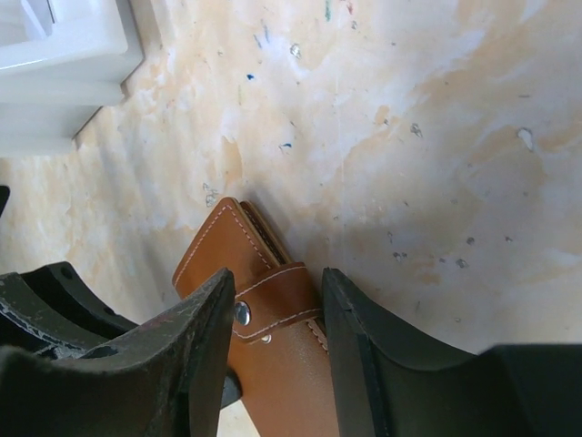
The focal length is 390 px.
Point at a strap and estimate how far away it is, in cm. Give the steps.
Pixel: (281, 298)
Endpoints: (261, 276), (281, 327)
Apparent size = √((281 - 261)² + (327 - 276)²) = 55 px
Physical size ≈ 2.1 cm
Distance = focal length × physical size / apparent size = 390 × 2.1 / 55 = 14.9 cm
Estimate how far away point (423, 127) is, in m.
0.12
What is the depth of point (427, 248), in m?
0.12
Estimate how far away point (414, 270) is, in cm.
13.0
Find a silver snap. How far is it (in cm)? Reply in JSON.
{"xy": [241, 307], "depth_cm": 15.8}
